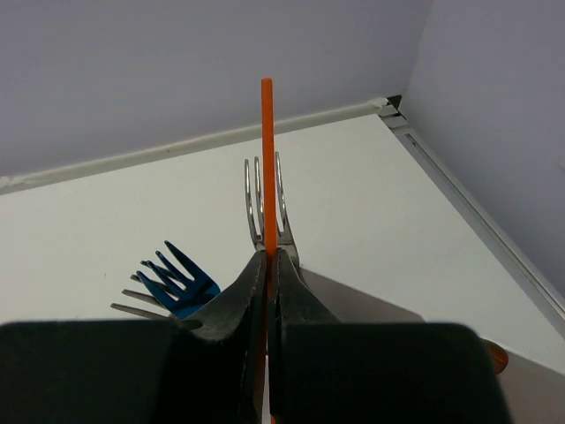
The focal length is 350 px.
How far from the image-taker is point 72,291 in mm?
325

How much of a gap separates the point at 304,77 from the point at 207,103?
132 millimetres

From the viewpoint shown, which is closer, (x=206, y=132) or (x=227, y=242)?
(x=227, y=242)

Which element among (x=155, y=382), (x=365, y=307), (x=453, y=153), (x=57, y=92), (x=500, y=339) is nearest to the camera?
(x=155, y=382)

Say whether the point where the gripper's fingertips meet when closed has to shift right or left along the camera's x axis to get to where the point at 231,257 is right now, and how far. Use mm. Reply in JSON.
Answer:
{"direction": "left", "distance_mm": 48}

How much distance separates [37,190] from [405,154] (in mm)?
452

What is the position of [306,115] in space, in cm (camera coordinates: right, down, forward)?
(3.3, -14.4, 50.7)

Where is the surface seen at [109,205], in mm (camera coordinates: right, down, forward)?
(-197, -10, 390)

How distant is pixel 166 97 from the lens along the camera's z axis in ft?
1.381

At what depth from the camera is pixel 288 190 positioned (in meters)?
0.410

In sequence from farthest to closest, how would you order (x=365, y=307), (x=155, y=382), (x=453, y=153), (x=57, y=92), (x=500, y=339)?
(x=453, y=153), (x=57, y=92), (x=500, y=339), (x=365, y=307), (x=155, y=382)

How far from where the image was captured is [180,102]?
1.418ft

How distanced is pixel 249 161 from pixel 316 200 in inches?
4.03

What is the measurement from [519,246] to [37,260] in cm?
51.6

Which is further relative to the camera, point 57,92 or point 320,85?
point 320,85

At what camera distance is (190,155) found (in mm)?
446

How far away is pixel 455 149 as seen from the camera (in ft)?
1.516

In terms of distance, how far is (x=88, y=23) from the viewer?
0.335 m

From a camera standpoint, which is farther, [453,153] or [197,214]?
[453,153]

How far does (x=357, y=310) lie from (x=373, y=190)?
9.49 inches

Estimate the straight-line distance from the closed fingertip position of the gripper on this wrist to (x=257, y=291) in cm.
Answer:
5.2

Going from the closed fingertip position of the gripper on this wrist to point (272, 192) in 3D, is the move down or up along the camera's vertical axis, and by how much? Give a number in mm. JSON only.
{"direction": "up", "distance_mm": 28}

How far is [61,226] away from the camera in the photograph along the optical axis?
0.371 metres

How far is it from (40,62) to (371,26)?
1.235 feet

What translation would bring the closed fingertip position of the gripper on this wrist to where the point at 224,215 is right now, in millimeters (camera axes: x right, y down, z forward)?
(-60, -19, 236)

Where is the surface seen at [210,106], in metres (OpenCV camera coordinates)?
(-0.095, -0.140, 0.450)

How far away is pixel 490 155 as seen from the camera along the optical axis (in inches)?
16.22
